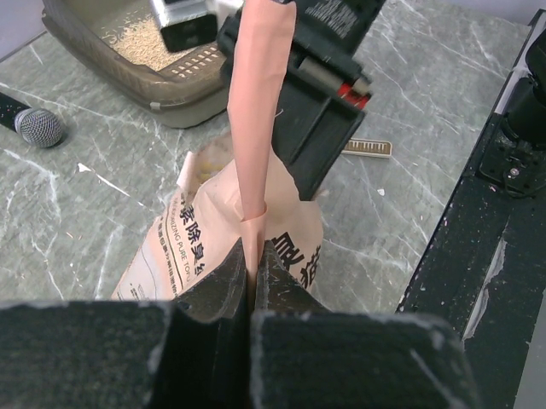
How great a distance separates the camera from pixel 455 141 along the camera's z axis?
0.437m

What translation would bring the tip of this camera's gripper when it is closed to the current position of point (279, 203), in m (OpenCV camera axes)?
(0.010, -0.019, 0.014)

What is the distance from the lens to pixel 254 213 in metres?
0.129

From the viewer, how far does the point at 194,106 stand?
410 mm

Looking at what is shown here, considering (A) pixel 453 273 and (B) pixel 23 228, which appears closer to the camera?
(A) pixel 453 273

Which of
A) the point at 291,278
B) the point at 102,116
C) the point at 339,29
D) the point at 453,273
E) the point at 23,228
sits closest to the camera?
the point at 291,278

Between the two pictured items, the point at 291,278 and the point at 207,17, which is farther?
the point at 207,17

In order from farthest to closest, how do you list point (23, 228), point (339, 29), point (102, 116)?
point (102, 116) → point (23, 228) → point (339, 29)

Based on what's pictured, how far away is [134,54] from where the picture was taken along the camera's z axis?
1.744 feet

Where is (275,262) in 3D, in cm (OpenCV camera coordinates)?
(0.1, 1.9, 11.3)

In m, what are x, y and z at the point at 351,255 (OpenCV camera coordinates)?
(0.088, 0.053, 0.367)

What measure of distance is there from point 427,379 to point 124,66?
0.456 meters

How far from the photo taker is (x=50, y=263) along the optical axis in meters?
0.376

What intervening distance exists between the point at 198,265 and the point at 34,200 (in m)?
0.369

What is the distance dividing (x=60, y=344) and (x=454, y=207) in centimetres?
42.8

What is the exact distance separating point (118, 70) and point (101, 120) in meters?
0.103

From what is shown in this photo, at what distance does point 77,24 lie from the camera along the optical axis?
1.422 ft

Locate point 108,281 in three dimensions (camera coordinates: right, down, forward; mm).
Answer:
(-179, 82, 363)

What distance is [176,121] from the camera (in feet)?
1.410

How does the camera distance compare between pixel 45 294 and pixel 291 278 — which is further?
pixel 45 294

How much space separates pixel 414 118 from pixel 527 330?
11.14 inches

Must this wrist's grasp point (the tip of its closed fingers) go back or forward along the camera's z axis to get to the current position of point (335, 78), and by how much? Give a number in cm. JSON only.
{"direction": "forward", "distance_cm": 5.7}

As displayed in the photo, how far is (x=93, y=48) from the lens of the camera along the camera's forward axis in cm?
42.3

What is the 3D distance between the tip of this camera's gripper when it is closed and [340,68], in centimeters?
12.2

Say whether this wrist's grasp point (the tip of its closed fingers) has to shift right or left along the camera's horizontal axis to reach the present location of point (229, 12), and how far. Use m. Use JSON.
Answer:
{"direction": "left", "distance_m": 0.023}

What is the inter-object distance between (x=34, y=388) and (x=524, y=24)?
794 millimetres

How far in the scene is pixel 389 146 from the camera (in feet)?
1.401
